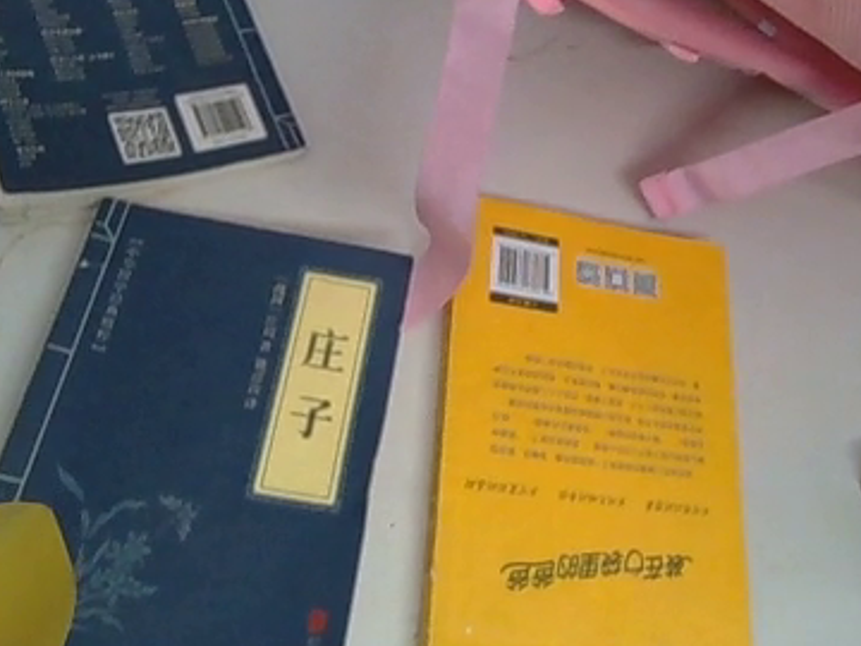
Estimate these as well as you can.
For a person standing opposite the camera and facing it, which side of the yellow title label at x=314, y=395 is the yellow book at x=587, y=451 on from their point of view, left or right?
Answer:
Left
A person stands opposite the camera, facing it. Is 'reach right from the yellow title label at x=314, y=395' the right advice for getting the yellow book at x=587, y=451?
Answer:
No
